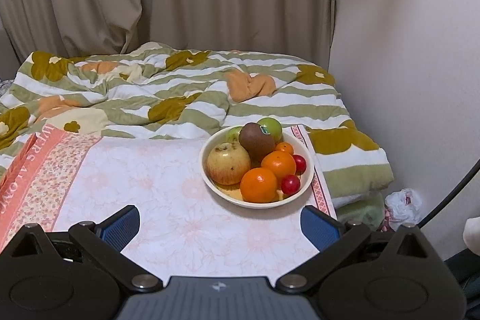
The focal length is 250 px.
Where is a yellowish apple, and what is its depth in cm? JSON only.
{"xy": [227, 163], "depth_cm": 39.6}
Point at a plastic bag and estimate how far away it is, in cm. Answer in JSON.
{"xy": [402, 203], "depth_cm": 67.4}
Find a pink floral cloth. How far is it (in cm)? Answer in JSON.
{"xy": [160, 190], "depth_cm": 42.9}
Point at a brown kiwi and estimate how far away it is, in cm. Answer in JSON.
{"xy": [256, 139], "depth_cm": 41.4}
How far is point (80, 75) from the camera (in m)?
1.054
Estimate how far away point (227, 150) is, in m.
0.405
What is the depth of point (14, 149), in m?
0.783
